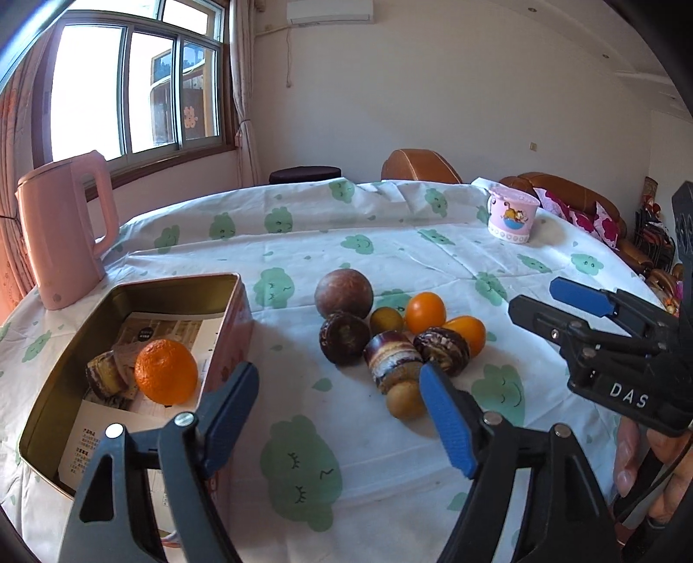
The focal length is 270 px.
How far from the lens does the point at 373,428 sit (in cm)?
14.5

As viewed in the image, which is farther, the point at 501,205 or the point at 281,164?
the point at 281,164

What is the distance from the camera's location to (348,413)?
154 mm

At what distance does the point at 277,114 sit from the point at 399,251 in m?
2.439

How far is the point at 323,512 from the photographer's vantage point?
0.101 meters

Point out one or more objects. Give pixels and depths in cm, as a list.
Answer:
- orange (166,374): 13.7 cm
- layered cake roll (392,357): 15.6 cm
- small greenish fruit (386,320): 20.1 cm
- small brownish fruit (402,400): 14.0 cm
- brown round fruit (344,293): 19.6 cm
- table (390,242): 36.8 cm

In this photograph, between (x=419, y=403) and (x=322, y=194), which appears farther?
(x=322, y=194)

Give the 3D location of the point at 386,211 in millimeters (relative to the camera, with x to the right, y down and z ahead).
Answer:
(79, -142, 420)

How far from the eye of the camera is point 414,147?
6.956 feet

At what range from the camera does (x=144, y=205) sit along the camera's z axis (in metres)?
1.077

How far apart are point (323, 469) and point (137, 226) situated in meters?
0.461

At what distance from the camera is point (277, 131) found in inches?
82.93

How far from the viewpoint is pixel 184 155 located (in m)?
1.313

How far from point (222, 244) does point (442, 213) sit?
1.233ft

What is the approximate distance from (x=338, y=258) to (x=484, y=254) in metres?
0.214

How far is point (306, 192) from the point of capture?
41.6 centimetres

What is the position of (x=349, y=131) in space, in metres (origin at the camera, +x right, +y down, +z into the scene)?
(0.097, -1.519, 2.094)

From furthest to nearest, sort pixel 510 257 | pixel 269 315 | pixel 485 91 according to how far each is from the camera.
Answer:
pixel 485 91 → pixel 510 257 → pixel 269 315
